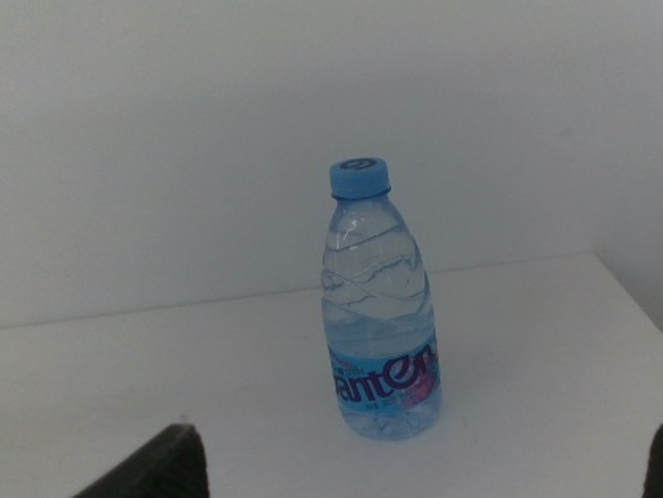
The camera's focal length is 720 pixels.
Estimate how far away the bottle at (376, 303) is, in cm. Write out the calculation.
Physical span ~ 16.7 cm
Edges: (354, 159), (397, 439)
Apparent span = sqrt((397 - 354)**2 + (439 - 159)**2) = 283 px
Distance = focal length * physical span / apparent span = 720 * 16.7 / 283 = 42.5 cm
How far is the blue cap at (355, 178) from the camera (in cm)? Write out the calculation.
Physical span ~ 2.9 cm
Edges: (331, 182), (386, 174)
Apparent span = sqrt((386 - 331)**2 + (182 - 174)**2) = 56 px
Distance = focal length * physical span / apparent span = 720 * 2.9 / 56 = 37.3 cm
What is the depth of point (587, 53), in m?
0.58
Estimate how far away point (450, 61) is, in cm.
57.9
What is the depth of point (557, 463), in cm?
40.5
